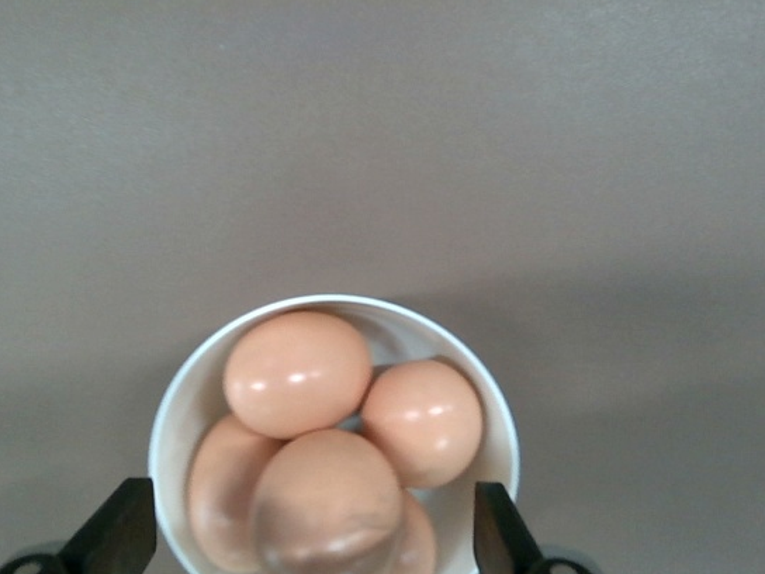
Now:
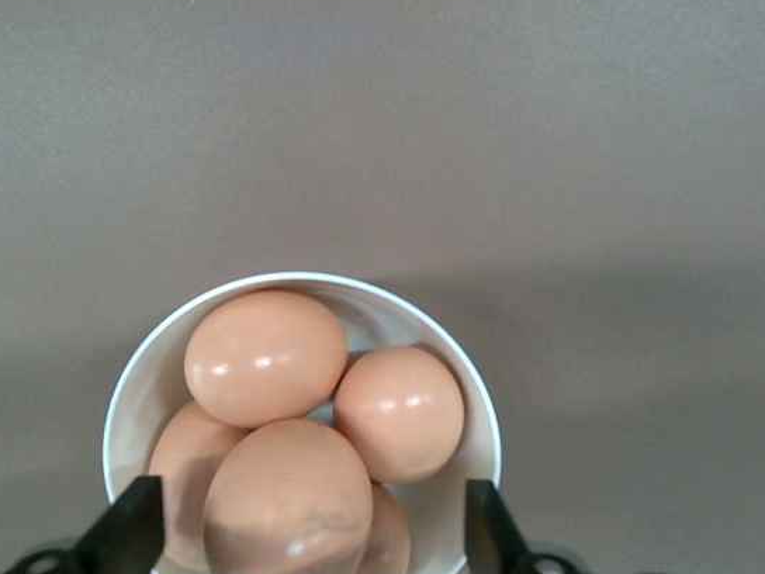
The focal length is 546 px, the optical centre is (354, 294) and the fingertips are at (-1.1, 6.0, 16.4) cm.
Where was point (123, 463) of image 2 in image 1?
[167, 474]
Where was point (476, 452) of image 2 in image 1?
[494, 456]
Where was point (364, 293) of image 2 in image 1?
[385, 311]
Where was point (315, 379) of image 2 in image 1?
[344, 392]
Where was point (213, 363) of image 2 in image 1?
[251, 380]
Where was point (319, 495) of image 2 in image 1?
[355, 497]
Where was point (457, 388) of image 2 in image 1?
[475, 397]
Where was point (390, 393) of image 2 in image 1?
[413, 403]
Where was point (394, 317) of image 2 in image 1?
[414, 332]
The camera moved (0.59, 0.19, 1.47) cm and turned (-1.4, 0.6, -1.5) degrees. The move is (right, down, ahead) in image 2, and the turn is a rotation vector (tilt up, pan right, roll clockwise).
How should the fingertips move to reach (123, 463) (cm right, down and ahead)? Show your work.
Same point in image 1: (167, 474)
Lens distortion: small
Without the rotation = (167, 474) rotated by (1.4, -0.6, 1.5) degrees = (158, 455)
Shift in x = 158 - 123 = 35 px
Pixels from centre = 158 - 354 = -196 px
Depth = (focal length × move right - pixels from centre × move ahead) / shift = (546 × 0.59 - (-196) × 1.47) / 35 = (322.14 - (-288.12)) / 35 = 610.26 / 35 = 17.4 cm
Right of the camera = (x - centre x) × depth / focal length = (123 - 354) × 17.4 / 546 = -7.4 cm
Down from the camera = (y - centre y) × depth / focal length = (463 - 294) × 17.4 / 546 = 5.4 cm
Offset = (right, down, depth) - fingertips = (-7.4, 5.4, 17.4) - (-1.1, 6.0, 16.4) = (-6.3, -0.6, 1.0) cm
If I closed now, would that point be between the fingertips? no
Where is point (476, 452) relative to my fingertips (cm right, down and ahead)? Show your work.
Same point in image 1: (494, 456)
Lens distortion: small
Without the rotation = (494, 456) rotated by (1.4, -0.6, 1.5) degrees = (483, 445)
Shift in x = 483 - 476 = 7 px, too small to triangulate
Depth ≈ 17.3 cm
Right of the camera = (x - centre x) × depth / focal length = (476 - 354) × 17.3 / 546 = 3.9 cm
Down from the camera = (y - centre y) × depth / focal length = (452 - 294) × 17.3 / 546 = 5.0 cm
Offset = (right, down, depth) - fingertips = (3.9, 5.0, 17.3) - (-1.1, 6.0, 16.4) = (5.0, -1.0, 0.9) cm
If I closed now, would that point be between the fingertips? maybe
